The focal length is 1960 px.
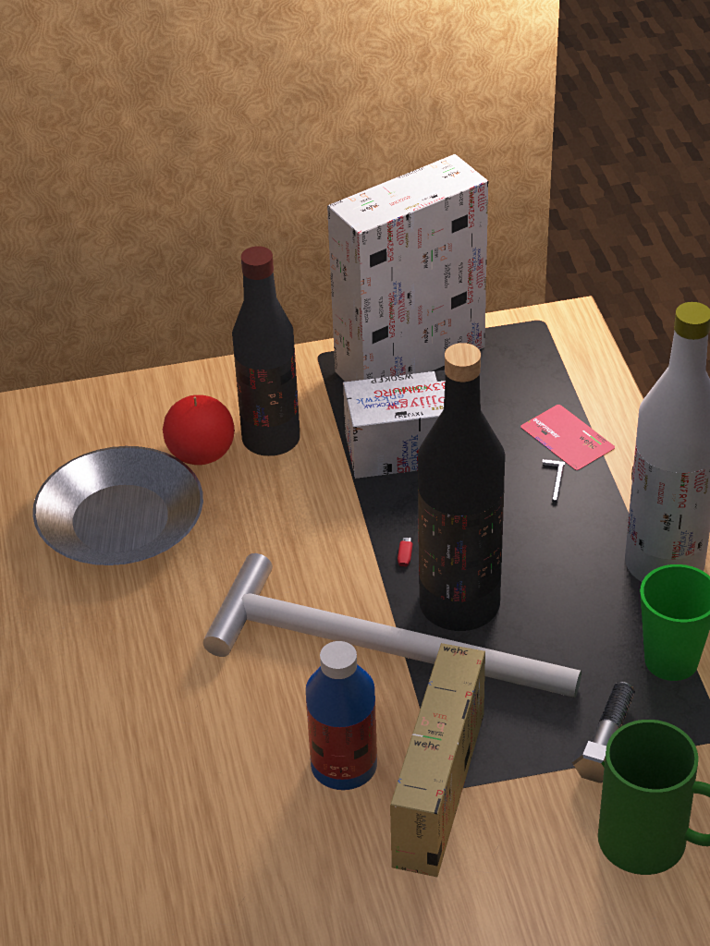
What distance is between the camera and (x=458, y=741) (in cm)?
160.0

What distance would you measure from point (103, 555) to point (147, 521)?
63 millimetres

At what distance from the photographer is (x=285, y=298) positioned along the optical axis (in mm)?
2320

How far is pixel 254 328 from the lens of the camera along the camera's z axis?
1.880m

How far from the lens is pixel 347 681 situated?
1.602 m

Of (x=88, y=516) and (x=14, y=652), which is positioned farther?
(x=88, y=516)

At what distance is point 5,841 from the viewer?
1648 mm

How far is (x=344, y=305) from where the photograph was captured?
1.986m

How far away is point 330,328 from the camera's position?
236.6cm

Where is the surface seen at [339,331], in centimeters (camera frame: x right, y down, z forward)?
(-1.6, -14.7, 202.2)

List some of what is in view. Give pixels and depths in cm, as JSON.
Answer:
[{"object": "hex key", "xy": [557, 477], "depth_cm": 194.1}, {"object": "box", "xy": [390, 420], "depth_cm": 191.1}]

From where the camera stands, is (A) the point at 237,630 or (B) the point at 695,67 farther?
(B) the point at 695,67

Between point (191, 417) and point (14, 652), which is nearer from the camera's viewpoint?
point (14, 652)

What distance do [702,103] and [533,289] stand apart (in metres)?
1.581

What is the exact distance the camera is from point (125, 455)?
6.438ft

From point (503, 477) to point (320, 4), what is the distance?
2.088 feet

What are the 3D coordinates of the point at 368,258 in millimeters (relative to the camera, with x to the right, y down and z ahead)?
(13, -211, 1917)

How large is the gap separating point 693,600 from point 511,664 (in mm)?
173
